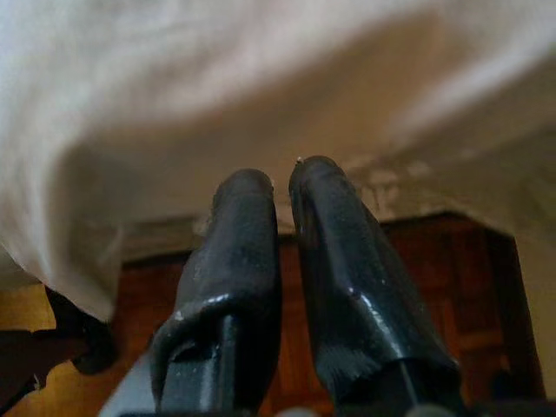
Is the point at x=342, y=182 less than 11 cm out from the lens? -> Yes.
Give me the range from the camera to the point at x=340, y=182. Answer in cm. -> 7.9 cm.
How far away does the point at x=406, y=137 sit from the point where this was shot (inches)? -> 5.9 in.
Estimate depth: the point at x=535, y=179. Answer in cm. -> 21.3 cm.
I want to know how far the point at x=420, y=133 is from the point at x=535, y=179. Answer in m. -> 0.119 m.
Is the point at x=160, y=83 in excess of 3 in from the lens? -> Yes.
